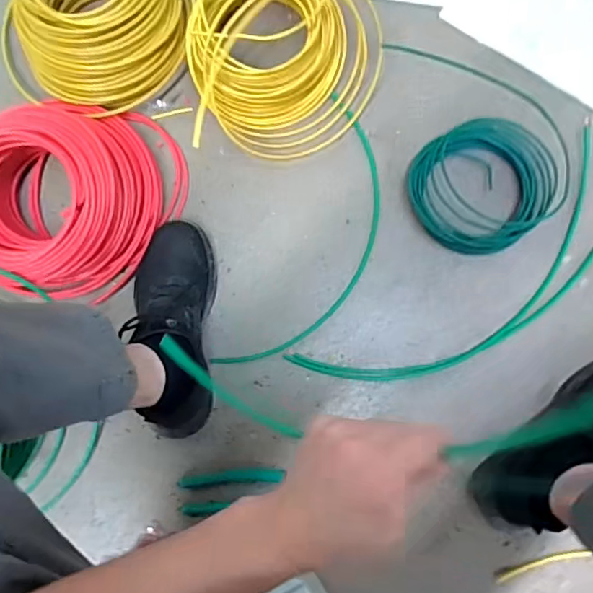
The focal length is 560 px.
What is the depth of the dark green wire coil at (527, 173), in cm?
75.2
